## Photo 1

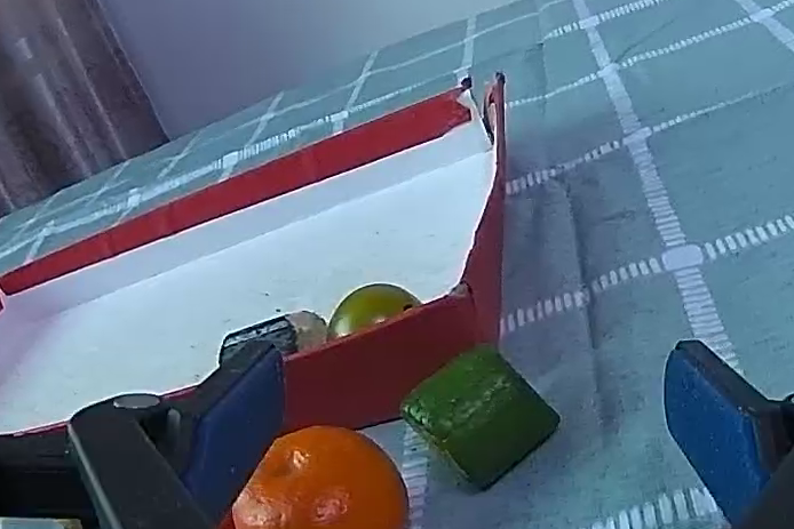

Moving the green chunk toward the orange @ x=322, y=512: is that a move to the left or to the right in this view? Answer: left
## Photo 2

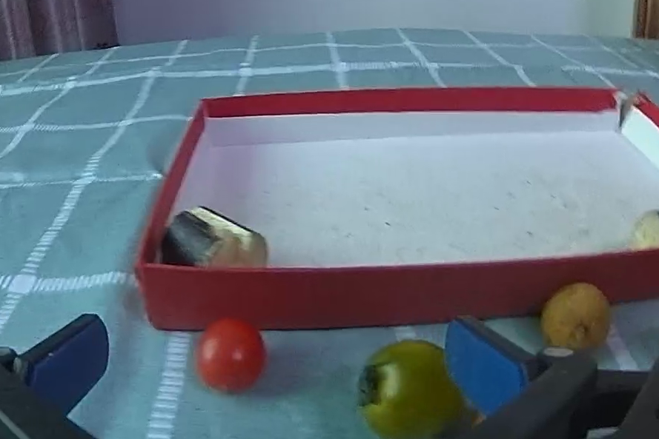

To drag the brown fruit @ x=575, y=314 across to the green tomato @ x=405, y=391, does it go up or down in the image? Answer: down
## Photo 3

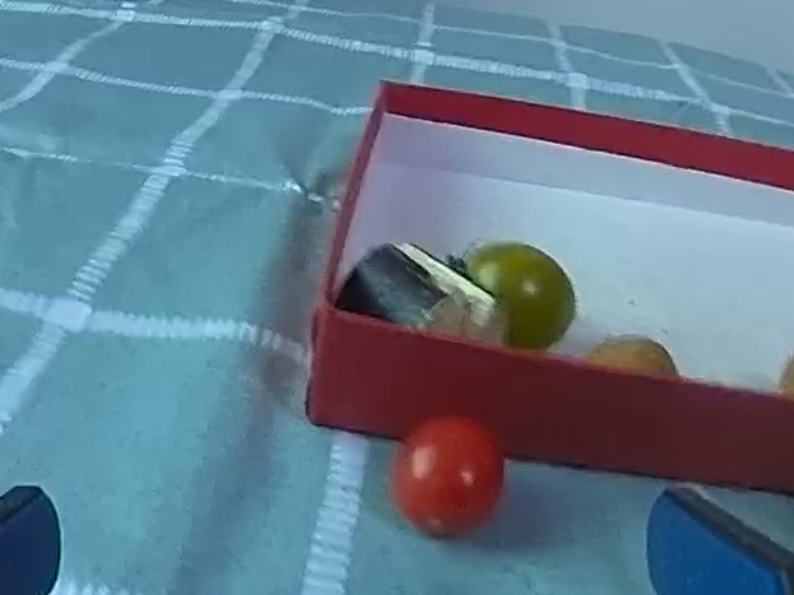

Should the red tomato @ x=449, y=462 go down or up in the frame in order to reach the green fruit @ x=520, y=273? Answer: up
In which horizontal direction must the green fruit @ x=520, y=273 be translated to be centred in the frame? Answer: left
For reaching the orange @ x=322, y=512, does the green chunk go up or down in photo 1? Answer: down
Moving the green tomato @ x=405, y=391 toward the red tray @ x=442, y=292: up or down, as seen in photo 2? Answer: up
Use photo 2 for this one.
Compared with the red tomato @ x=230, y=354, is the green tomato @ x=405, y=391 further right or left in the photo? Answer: right
